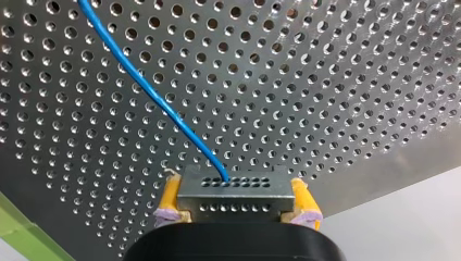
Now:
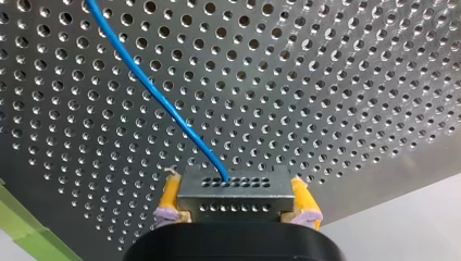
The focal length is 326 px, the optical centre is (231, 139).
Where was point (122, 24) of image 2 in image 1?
[111, 14]
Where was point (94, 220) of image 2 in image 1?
[83, 216]
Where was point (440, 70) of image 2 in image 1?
[432, 65]
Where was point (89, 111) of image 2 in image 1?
[78, 103]
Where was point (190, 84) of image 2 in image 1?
[181, 76]
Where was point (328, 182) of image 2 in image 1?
[320, 177]
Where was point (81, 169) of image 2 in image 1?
[69, 163]
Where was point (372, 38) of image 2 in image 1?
[364, 32]
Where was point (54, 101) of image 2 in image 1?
[42, 93]
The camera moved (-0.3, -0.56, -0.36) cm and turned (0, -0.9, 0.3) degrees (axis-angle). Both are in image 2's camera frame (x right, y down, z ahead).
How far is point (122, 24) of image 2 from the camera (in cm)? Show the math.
Same point in image 1: (111, 14)
Lens distortion: small
Without the rotation = (111, 14) rotated by (0, 0.9, -0.3) degrees = (116, 15)
Disparity in y = 15 - 24 = -9 px, too small to triangulate
Depth ≈ 25.1 cm
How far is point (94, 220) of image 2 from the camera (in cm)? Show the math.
Same point in image 1: (83, 216)
Lens distortion: small
Without the rotation = (83, 216) rotated by (0, 0.9, -0.3) degrees = (90, 216)
Disparity in x = 90 - 94 = -4 px, too small to triangulate
Depth ≈ 35.5 cm
